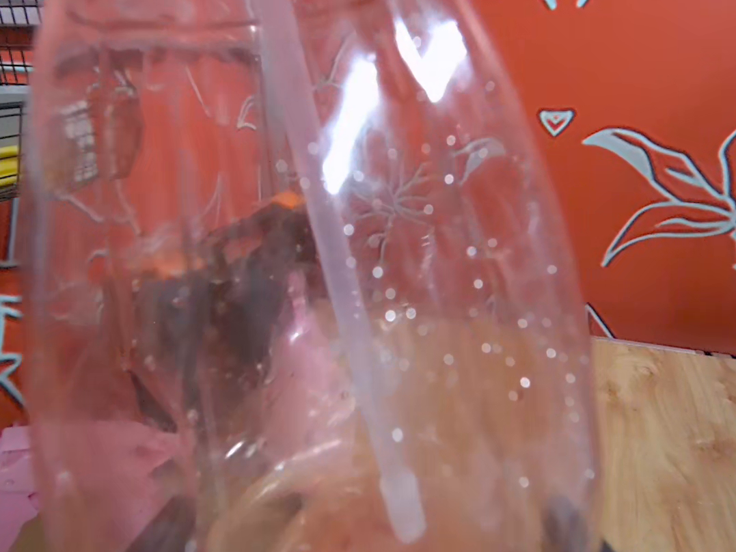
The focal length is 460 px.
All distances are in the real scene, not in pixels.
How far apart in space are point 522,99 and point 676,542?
0.488 meters

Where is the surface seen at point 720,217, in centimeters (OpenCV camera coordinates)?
(45.0, -7.0, 57.1)

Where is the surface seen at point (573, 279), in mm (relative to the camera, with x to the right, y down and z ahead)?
(304, 3, 671)

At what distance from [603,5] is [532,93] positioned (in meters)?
0.119

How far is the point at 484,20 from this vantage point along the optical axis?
0.587m

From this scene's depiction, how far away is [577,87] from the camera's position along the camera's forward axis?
1.892ft

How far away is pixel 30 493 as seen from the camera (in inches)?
7.98

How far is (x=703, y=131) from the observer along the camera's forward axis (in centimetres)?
54.3

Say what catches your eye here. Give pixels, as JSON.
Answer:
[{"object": "transparent bottle", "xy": [320, 290]}]

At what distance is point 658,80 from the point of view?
21.28 inches

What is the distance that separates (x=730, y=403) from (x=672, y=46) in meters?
0.382

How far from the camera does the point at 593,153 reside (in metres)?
0.599

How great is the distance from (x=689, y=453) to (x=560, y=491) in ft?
0.502

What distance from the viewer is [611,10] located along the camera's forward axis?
53.1 centimetres

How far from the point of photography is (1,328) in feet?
1.425
